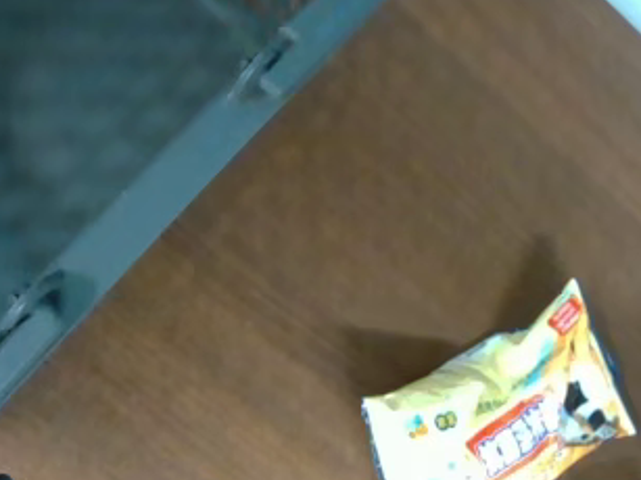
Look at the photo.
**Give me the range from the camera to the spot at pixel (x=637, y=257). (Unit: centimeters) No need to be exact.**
56 centimeters

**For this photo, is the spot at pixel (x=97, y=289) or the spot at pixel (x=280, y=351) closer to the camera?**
the spot at pixel (x=97, y=289)

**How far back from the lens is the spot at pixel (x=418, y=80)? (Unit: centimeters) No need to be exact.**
54 centimeters

